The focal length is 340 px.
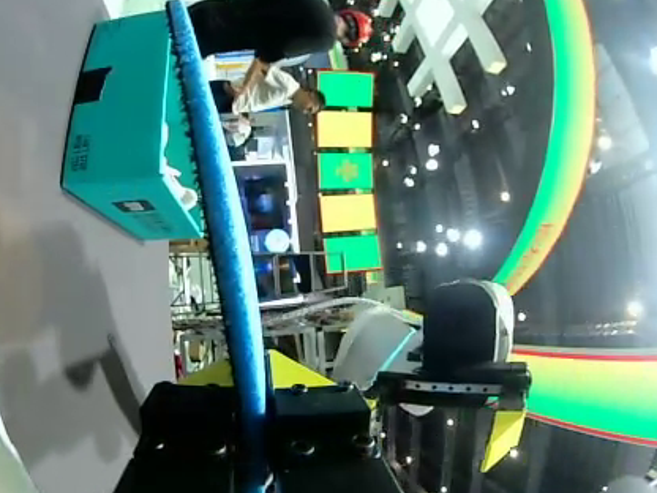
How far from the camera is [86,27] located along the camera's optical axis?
31.9 cm

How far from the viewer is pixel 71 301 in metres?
0.329

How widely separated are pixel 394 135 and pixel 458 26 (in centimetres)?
288.1

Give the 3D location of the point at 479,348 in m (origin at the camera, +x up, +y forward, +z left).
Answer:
(-0.083, 0.248, -0.127)

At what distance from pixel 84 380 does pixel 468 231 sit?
5.692 metres

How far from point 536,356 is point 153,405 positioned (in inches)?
180.63

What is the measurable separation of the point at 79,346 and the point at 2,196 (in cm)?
22.9

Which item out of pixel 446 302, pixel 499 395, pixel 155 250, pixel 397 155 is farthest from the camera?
pixel 397 155

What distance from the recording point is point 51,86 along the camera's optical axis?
0.263 metres

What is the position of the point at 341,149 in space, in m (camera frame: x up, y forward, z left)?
(1.965, 6.630, -0.306)

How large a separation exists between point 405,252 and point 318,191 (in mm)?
2207

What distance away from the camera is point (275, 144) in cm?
641.4

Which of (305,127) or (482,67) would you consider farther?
(305,127)

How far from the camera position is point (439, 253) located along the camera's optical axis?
19.761 feet

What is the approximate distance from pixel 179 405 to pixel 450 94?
592.2cm

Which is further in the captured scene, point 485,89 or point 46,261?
point 485,89

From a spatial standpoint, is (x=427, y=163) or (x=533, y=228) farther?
(x=427, y=163)

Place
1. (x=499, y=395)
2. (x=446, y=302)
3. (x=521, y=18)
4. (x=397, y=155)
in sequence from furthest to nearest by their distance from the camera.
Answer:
(x=397, y=155), (x=521, y=18), (x=446, y=302), (x=499, y=395)

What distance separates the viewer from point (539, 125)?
3742 millimetres

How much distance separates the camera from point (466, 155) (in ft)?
17.180

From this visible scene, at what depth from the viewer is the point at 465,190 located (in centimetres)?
536.1

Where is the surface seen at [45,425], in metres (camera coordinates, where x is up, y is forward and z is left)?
(-0.198, 0.216, 0.283)

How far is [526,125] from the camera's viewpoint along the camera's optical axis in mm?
3959
